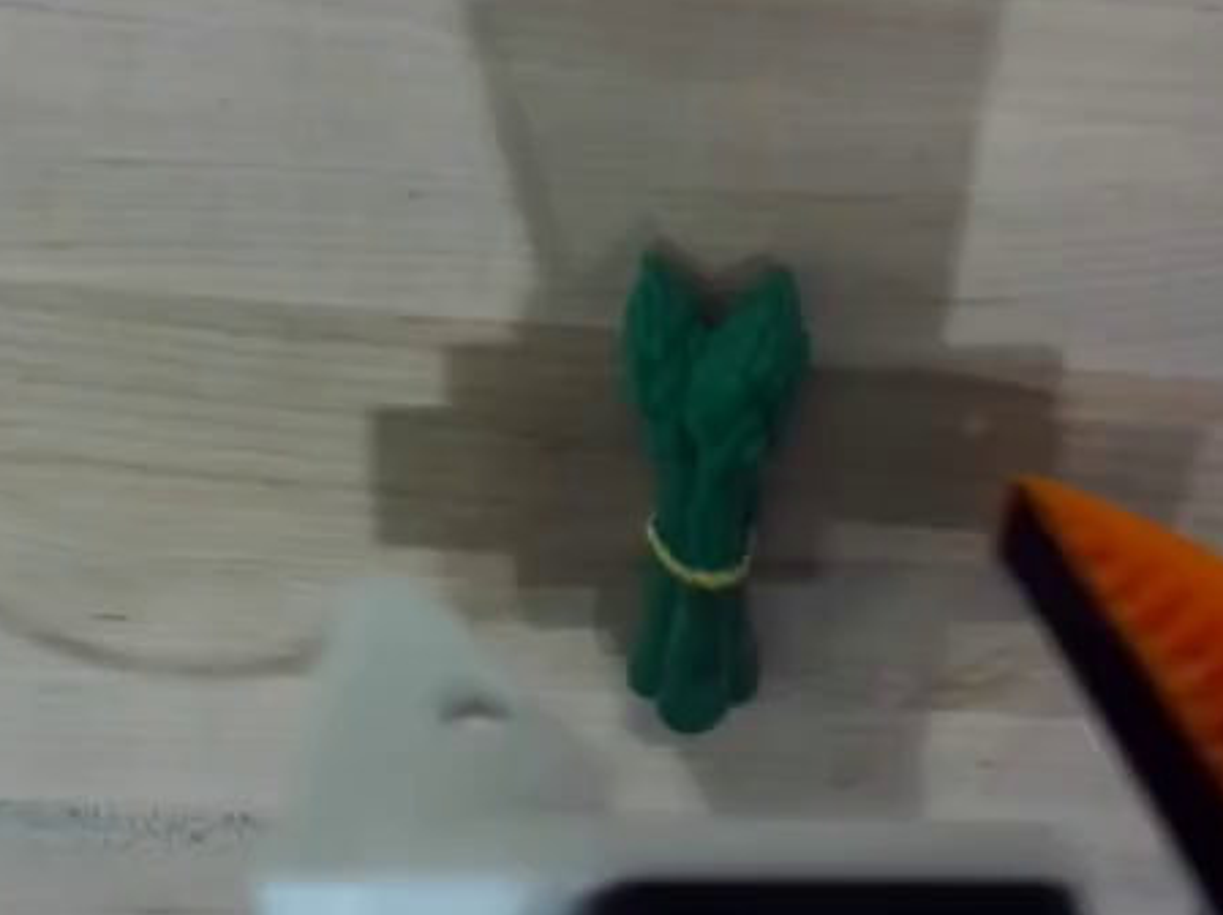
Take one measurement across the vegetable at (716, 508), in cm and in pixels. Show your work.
True span: about 9.2 cm
Edges: (716, 276), (716, 725)
Span in pixels = 725 - 276 = 449 px
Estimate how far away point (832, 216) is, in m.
0.17
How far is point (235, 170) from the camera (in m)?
0.17
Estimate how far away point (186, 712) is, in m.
0.23
